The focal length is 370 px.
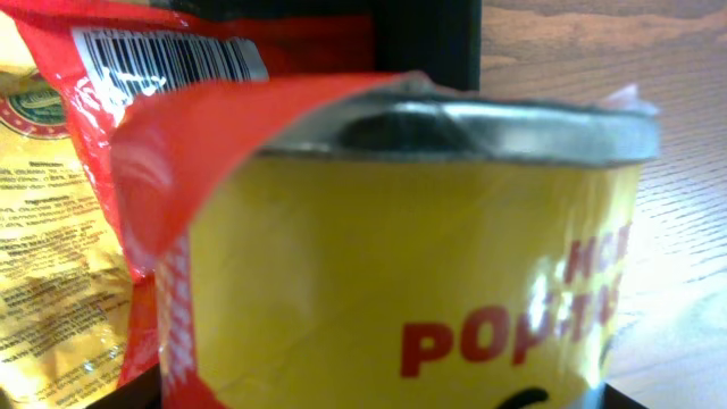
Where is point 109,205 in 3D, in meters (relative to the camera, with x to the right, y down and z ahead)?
(-0.080, 0.000, 0.113)

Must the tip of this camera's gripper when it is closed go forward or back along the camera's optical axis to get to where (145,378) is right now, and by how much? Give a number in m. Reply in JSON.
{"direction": "back", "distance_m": 0.033}

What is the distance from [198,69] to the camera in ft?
0.324

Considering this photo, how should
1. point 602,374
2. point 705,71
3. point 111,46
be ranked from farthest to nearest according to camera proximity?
point 602,374
point 705,71
point 111,46

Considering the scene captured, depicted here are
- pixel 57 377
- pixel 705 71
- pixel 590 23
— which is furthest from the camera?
pixel 705 71

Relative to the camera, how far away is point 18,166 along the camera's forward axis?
0.335 feet

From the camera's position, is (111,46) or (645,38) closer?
(111,46)

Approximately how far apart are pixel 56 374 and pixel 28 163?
2.50 inches

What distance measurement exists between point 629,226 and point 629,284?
45mm

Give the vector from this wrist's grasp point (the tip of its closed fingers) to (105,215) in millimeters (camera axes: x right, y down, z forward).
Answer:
(-83, -30, 23)

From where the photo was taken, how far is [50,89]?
0.107 m

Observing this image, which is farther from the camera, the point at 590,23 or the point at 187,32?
the point at 590,23

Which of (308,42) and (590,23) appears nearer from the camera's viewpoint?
(308,42)

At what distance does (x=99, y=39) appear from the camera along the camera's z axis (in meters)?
0.089

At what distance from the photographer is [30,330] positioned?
0.355 feet

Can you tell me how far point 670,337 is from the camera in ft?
0.911

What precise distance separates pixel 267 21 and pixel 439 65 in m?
0.064

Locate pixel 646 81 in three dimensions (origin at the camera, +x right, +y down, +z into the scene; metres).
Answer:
(0.157, -0.069, 0.204)

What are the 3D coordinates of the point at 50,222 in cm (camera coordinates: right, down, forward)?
(-9.5, 0.5, 10.9)

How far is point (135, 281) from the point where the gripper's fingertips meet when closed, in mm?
95

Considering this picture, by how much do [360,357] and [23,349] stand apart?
0.371 feet

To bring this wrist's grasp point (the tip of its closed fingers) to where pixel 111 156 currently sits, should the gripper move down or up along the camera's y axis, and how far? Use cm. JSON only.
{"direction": "up", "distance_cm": 4.7}

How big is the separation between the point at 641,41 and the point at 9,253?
286 millimetres

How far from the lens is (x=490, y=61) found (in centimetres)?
17.4

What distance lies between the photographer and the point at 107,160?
10.0cm

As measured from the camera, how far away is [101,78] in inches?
3.56
